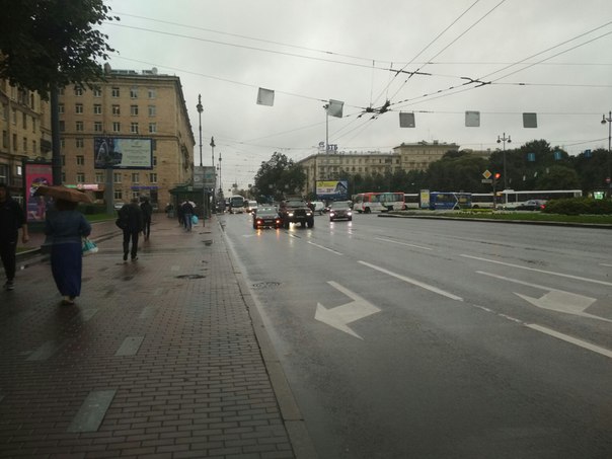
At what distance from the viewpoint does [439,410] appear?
13.3 ft

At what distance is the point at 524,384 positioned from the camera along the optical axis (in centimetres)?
455

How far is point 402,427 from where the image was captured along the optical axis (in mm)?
3783

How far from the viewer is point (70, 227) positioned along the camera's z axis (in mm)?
8266

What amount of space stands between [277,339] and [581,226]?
25.4 meters

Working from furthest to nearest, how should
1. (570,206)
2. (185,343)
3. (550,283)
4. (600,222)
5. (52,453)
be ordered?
(570,206)
(600,222)
(550,283)
(185,343)
(52,453)

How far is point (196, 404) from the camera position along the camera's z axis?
13.5ft

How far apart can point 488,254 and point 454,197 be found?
205ft

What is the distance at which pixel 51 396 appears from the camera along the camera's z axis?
4.33 m

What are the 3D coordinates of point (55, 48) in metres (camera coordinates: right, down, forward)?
(-5.33, -3.85, 11.17)

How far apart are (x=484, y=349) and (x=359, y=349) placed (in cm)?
133

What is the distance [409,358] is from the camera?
17.6 feet

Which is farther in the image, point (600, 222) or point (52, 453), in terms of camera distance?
point (600, 222)

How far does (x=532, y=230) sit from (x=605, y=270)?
14812 mm

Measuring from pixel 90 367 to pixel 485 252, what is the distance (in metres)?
12.4

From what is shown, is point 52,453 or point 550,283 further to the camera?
point 550,283

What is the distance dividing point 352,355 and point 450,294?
12.3ft

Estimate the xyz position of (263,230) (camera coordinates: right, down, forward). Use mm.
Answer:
(-2509, 60, 31359)

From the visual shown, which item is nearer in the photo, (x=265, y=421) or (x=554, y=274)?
(x=265, y=421)

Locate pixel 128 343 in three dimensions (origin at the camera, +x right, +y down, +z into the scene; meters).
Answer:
(-2.01, 1.30, 5.95)

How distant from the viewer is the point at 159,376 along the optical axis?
4816 millimetres

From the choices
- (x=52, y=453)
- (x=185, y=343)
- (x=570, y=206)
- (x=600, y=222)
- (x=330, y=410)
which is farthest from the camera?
(x=570, y=206)

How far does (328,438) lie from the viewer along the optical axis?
364 centimetres
